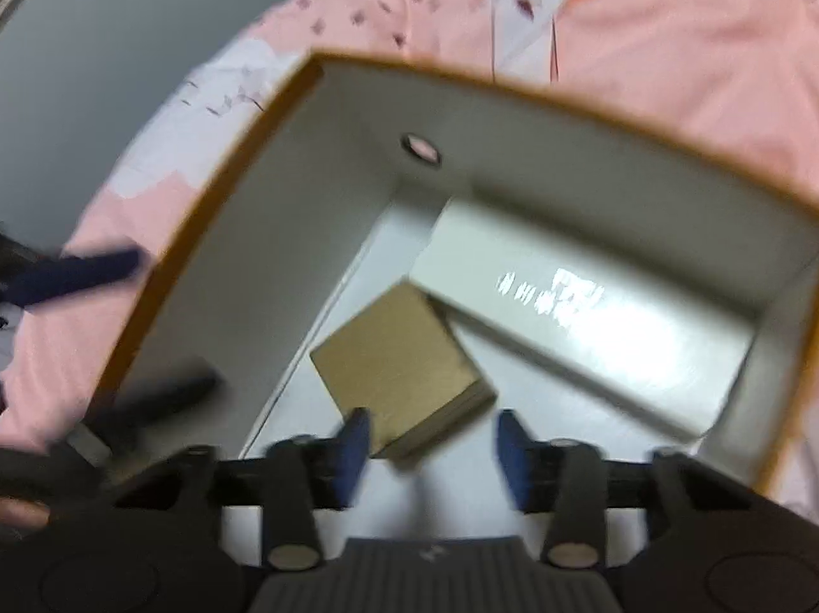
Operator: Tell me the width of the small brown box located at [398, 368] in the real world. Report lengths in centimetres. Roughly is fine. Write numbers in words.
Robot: six centimetres
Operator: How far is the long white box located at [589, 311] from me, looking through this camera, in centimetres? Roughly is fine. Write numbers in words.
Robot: twenty centimetres
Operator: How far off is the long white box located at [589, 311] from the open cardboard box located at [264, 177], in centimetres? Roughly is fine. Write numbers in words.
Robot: fifteen centimetres
